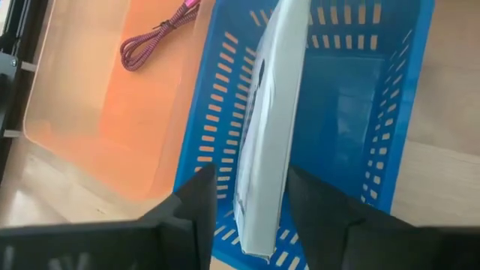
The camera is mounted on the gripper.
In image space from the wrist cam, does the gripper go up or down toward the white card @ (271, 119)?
up
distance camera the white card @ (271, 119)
around 3.6 inches
